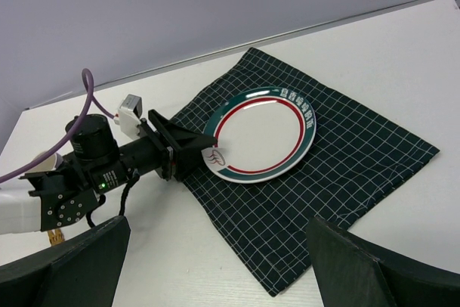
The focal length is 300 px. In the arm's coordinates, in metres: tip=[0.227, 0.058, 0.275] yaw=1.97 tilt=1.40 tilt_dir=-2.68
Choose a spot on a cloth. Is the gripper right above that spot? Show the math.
Cloth: pixel (362, 155)
Spot straight below the gripper: (298, 303)
Gap right in the image ≈ 0.119 m
Gap up in the image ≈ 0.196 m
Image right, in the arm's axes = (cos(yaw), sin(yaw)) = (cos(1.97), sin(1.97)) = (-0.389, 0.921)
Image up, in the arm's axes = (-sin(yaw), cos(yaw)) = (-0.921, -0.389)
Move = gap right * image right + gap up * image up = 0.119 * (-0.389, 0.921) + 0.196 * (-0.921, -0.389) = (-0.227, 0.033) m
Target = tip + move = (0.227, 0.058) + (-0.227, 0.033) = (0.000, 0.091) m
Distance to move = sqrt((-0.227)^2 + 0.033^2) = 0.229 m
Lined up (within 0.02 m)? 0.229 >= 0.02, so no
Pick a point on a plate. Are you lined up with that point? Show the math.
Plate: pixel (262, 128)
Spot straight below the gripper: (298, 303)
Gap right in the image ≈ -0.023 m
Gap up in the image ≈ 0.288 m
Image right, in the arm's axes = (cos(yaw), sin(yaw)) = (cos(1.97), sin(1.97)) = (-0.389, 0.921)
Image up, in the arm's axes = (-sin(yaw), cos(yaw)) = (-0.921, -0.389)
Move = gap right * image right + gap up * image up = -0.023 * (-0.389, 0.921) + 0.288 * (-0.921, -0.389) = (-0.256, -0.133) m
Target = tip + move = (0.227, 0.058) + (-0.256, -0.133) = (-0.029, -0.075) m
Distance to move = sqrt((-0.256)^2 + (-0.133)^2) = 0.288 m
Lined up (within 0.02 m)? 0.288 >= 0.02, so no
